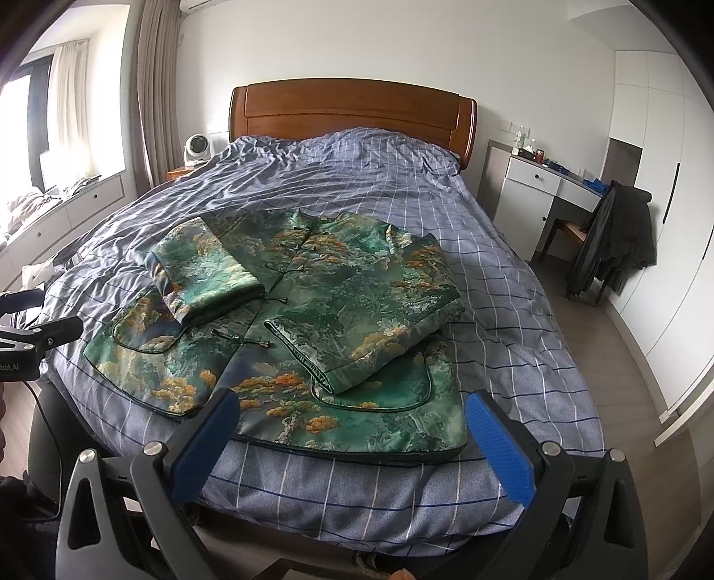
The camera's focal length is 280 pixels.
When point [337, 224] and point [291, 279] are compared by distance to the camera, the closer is point [291, 279].
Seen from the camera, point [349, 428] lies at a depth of 263 millimetres.
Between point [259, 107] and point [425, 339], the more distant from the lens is point [259, 107].
